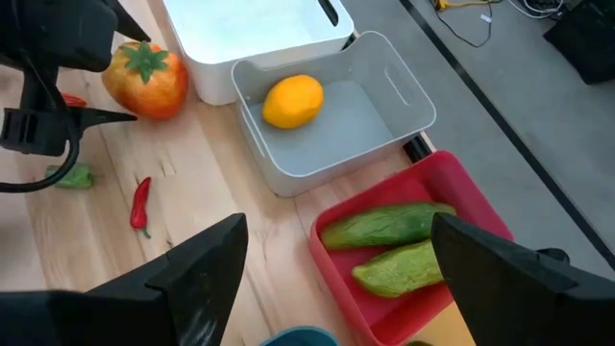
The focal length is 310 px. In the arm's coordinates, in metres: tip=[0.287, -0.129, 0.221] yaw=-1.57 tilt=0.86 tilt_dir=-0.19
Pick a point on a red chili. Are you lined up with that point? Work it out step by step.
Red chili: pixel (140, 204)
Going straight down, the gripper lands at: (271, 297)
Gap right in the picture ≈ -0.134 m
Gap up in the picture ≈ 0.079 m
Picture right, in the arm's axes = (cos(yaw), sin(yaw)) = (cos(-1.57), sin(-1.57)) = (0.001, -1.000)
Picture up, in the arm's axes = (-sin(yaw), cos(yaw)) = (1.000, 0.001)
Move = gap right · picture right + gap up · picture up = -0.134 · (0.001, -1.000) + 0.079 · (1.000, 0.001) = (0.079, 0.134) m
New position = tip + move = (0.287, -0.129) + (0.079, 0.134) = (0.366, 0.005) m
Distance to move = √(0.079² + 0.134²) = 0.156 m
Lined up (within 0.02 m)? 0.156 ≥ 0.02, so no
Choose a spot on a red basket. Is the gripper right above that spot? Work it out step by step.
Red basket: pixel (461, 193)
Going straight down, the gripper lands at: (271, 297)
Gap right in the picture ≈ 0.197 m
Gap up in the picture ≈ 0.108 m
Picture right, in the arm's axes = (cos(yaw), sin(yaw)) = (cos(-1.57), sin(-1.57)) = (0.001, -1.000)
Picture up, in the arm's axes = (-sin(yaw), cos(yaw)) = (1.000, 0.001)
Move = gap right · picture right + gap up · picture up = 0.197 · (0.001, -1.000) + 0.108 · (1.000, 0.001) = (0.108, -0.197) m
New position = tip + move = (0.287, -0.129) + (0.108, -0.197) = (0.395, -0.326) m
Distance to move = √(0.108² + (-0.197)²) = 0.225 m
Lined up (within 0.02 m)? 0.225 ≥ 0.02, so no
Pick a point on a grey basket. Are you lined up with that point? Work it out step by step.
Grey basket: pixel (384, 115)
Going straight down, the gripper lands at: (271, 297)
Gap right in the picture ≈ 0.132 m
Gap up in the picture ≈ 0.225 m
Picture right, in the arm's axes = (cos(yaw), sin(yaw)) = (cos(-1.57), sin(-1.57)) = (0.001, -1.000)
Picture up, in the arm's axes = (-sin(yaw), cos(yaw)) = (1.000, 0.001)
Move = gap right · picture right + gap up · picture up = 0.132 · (0.001, -1.000) + 0.225 · (1.000, 0.001) = (0.225, -0.132) m
New position = tip + move = (0.287, -0.129) + (0.225, -0.132) = (0.512, -0.261) m
Distance to move = √(0.225² + (-0.132)²) = 0.261 m
Lined up (within 0.02 m)? 0.261 ≥ 0.02, so no
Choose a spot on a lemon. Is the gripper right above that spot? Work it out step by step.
Lemon: pixel (293, 100)
Going straight down, the gripper lands at: (271, 297)
Gap right in the picture ≈ 0.005 m
Gap up in the picture ≈ 0.197 m
Picture right, in the arm's axes = (cos(yaw), sin(yaw)) = (cos(-1.57), sin(-1.57)) = (0.001, -1.000)
Picture up, in the arm's axes = (-sin(yaw), cos(yaw)) = (1.000, 0.001)
Move = gap right · picture right + gap up · picture up = 0.005 · (0.001, -1.000) + 0.197 · (1.000, 0.001) = (0.197, -0.005) m
New position = tip + move = (0.287, -0.129) + (0.197, -0.005) = (0.484, -0.134) m
Distance to move = √(0.197² + (-0.005)²) = 0.197 m
Lined up (within 0.02 m)? 0.197 ≥ 0.02, so no
